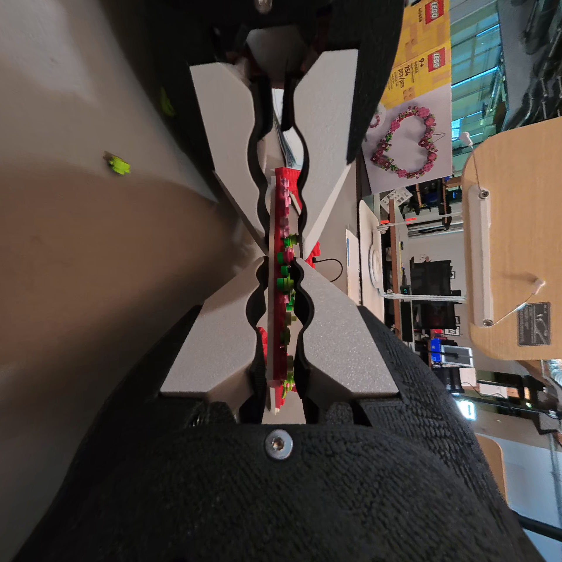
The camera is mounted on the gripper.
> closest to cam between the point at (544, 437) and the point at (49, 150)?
point at (49, 150)
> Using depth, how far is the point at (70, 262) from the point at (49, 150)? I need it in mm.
40
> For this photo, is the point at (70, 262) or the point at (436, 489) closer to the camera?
point at (436, 489)
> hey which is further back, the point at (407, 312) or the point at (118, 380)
point at (407, 312)
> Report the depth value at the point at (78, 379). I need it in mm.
87
